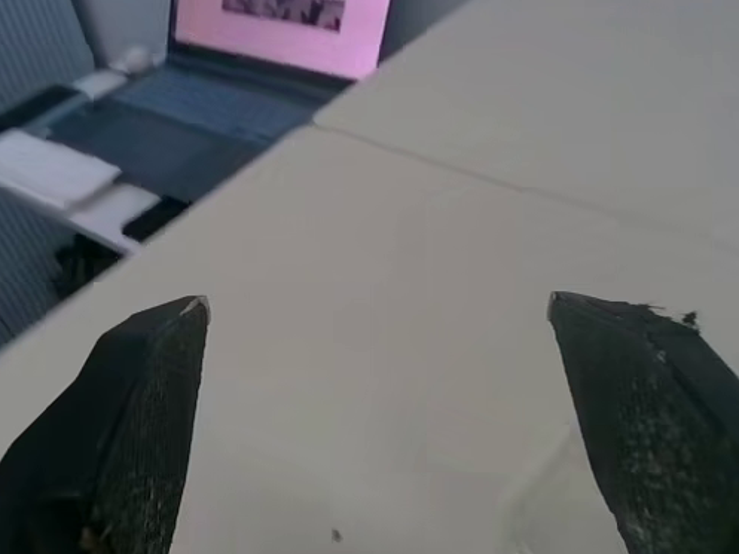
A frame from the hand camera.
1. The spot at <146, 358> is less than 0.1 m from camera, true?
yes
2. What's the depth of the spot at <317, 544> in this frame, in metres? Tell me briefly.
Roughly 0.159 m.
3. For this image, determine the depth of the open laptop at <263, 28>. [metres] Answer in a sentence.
I'd say 0.777 m.
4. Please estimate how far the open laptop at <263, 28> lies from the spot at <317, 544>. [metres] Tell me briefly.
Straight line: 0.753 m.
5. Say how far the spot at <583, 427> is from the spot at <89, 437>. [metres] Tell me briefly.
0.073 m or so.
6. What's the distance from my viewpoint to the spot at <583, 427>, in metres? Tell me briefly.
Estimated at 0.096 m.
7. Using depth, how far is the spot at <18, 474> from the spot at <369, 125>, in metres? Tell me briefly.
Somewhere around 0.339 m.
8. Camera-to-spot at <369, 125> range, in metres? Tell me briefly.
Roughly 0.374 m from the viewpoint.
